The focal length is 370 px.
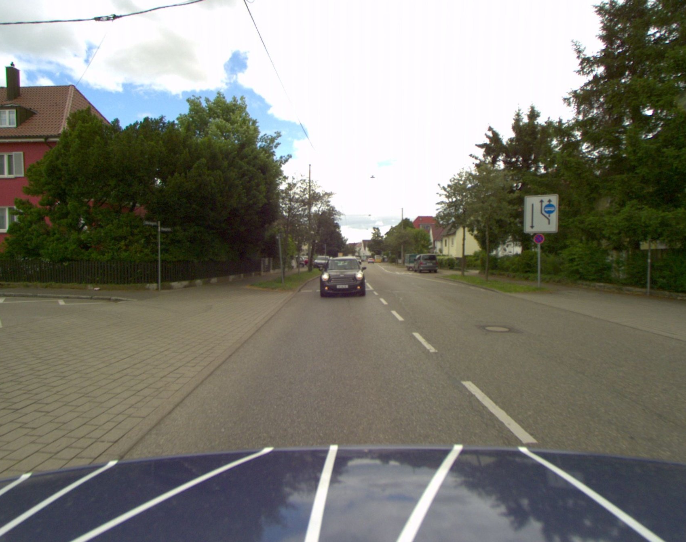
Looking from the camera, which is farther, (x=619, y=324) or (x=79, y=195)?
(x=79, y=195)

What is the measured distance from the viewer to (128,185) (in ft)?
43.1

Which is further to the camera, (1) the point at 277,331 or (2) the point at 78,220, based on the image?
(2) the point at 78,220

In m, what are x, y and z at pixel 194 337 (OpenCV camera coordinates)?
(-3.13, 1.38, 7.63)

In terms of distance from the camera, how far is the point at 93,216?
13.5 meters

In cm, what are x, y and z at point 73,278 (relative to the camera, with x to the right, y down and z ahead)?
(-1031, 26, 1378)

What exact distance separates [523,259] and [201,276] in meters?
18.9

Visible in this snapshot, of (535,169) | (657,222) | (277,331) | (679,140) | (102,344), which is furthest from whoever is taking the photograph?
(535,169)

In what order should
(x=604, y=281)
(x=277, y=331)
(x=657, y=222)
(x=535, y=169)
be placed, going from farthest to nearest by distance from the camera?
1. (x=535, y=169)
2. (x=604, y=281)
3. (x=657, y=222)
4. (x=277, y=331)

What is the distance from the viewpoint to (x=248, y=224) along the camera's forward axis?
18722 millimetres

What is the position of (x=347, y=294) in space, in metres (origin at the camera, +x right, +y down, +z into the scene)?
(0.16, 0.94, 15.07)

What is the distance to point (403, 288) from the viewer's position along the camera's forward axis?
17.0 m

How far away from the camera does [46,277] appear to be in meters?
13.9

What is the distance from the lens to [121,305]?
11.8m

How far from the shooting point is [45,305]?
11384 mm

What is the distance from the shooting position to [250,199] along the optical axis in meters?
16.9

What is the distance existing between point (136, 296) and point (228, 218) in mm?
5233

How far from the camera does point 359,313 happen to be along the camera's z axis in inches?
410

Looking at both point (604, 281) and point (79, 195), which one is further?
point (604, 281)

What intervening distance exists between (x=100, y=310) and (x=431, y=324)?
9.47m

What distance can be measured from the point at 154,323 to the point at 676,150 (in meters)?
17.6

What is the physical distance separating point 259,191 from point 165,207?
4635 mm

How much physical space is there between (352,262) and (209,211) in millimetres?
6611
